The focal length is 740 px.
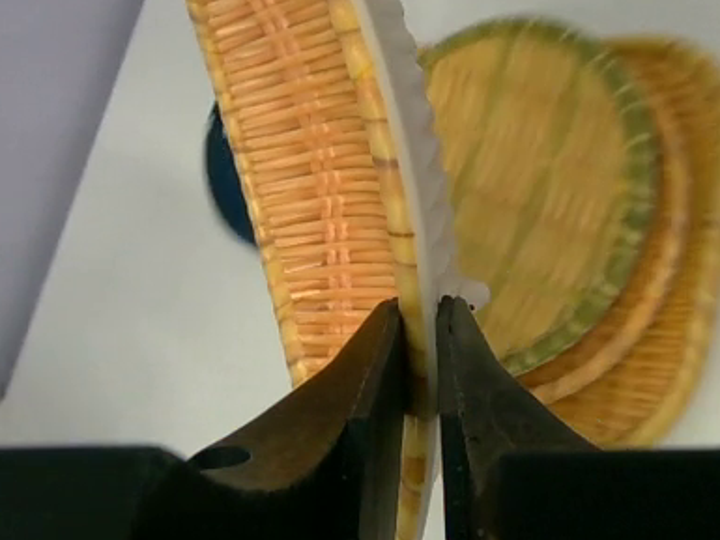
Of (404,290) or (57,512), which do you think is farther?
(404,290)

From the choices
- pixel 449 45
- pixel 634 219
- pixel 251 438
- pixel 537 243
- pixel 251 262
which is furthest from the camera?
pixel 251 262

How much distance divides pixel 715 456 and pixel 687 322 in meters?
0.271

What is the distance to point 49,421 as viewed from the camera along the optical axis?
26.82 inches

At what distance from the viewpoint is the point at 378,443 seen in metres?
0.080

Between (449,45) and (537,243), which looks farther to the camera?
(449,45)

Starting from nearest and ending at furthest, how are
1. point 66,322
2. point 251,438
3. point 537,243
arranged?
point 251,438 < point 537,243 < point 66,322

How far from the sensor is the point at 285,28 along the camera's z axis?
6.79 inches

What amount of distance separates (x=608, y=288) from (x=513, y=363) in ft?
0.176

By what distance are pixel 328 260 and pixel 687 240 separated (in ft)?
0.557

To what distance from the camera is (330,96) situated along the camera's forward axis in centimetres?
17.2

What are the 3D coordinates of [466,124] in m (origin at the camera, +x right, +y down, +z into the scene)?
(0.055, -0.075, 0.375)

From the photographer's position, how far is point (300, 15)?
0.553 feet

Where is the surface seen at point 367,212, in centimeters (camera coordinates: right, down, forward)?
(0.2, -1.4, 17.6)

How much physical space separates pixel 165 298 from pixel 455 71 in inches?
12.78

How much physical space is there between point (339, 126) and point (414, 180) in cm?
5.6

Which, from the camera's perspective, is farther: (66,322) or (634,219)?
(66,322)

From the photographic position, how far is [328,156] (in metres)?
0.179

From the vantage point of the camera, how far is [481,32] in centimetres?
36.2

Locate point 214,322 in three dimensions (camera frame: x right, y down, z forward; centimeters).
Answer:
(-10.4, 3.7, 55.9)

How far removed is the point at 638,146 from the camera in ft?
0.977

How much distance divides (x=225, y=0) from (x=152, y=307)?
1.507ft

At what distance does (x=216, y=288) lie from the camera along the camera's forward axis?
564mm
